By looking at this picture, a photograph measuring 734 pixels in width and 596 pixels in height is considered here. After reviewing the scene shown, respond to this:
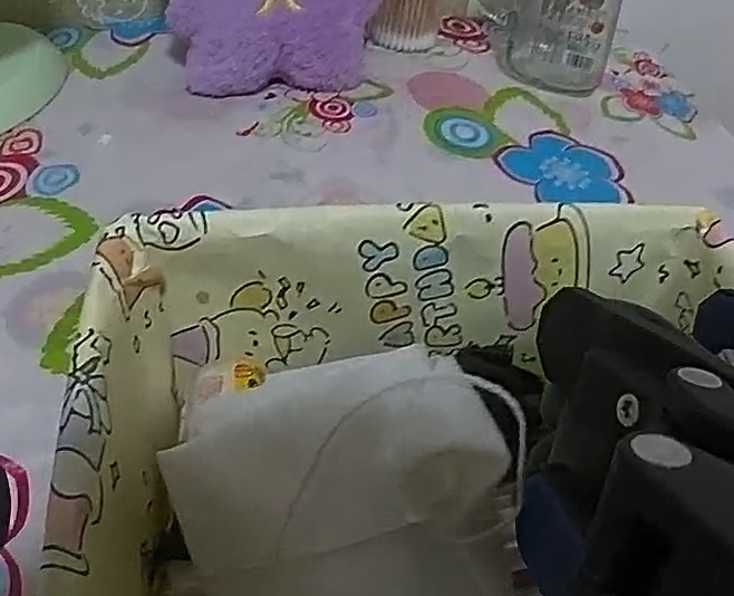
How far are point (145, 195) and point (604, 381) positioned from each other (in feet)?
0.930

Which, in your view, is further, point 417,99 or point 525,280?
point 417,99

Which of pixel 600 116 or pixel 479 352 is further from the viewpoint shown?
pixel 600 116

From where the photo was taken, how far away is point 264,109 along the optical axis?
403 millimetres

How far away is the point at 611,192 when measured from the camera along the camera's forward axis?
37.8 cm

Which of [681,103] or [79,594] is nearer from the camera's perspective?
[79,594]

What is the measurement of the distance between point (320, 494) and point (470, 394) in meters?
0.031

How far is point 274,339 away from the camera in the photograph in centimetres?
20.5

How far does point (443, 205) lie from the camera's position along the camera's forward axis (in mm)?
190

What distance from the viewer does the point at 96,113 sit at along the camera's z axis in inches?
15.25

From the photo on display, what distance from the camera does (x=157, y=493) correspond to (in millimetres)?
174

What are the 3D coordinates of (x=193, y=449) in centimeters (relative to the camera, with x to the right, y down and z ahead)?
(-3.5, 3.1, 13.5)

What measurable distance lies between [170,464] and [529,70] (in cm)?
39.9

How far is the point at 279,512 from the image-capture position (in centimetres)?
12.0

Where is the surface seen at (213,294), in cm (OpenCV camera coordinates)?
(-4.3, -0.1, 19.1)

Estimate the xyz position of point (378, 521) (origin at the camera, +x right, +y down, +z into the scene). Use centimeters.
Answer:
(0.3, 3.8, 11.2)

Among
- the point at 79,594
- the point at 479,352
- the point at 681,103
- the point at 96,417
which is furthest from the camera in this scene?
the point at 681,103

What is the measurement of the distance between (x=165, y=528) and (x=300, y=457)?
73mm

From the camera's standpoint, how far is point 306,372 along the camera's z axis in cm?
12.7

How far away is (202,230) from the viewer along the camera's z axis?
6.94 inches

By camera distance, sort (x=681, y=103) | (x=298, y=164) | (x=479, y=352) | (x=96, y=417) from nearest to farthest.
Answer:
(x=96, y=417)
(x=479, y=352)
(x=298, y=164)
(x=681, y=103)

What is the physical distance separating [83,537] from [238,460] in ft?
0.111

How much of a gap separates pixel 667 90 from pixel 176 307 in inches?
17.80
